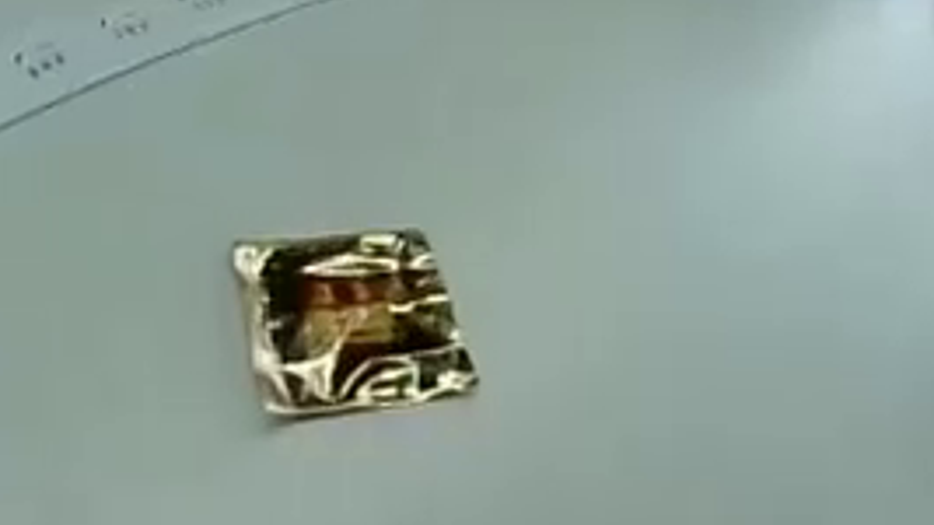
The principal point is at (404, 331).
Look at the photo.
The camera defines the axes x right, y down, z forward. What's the position of the gold packet relative to it in centimetres?
-1.2, 0.3, 21.8

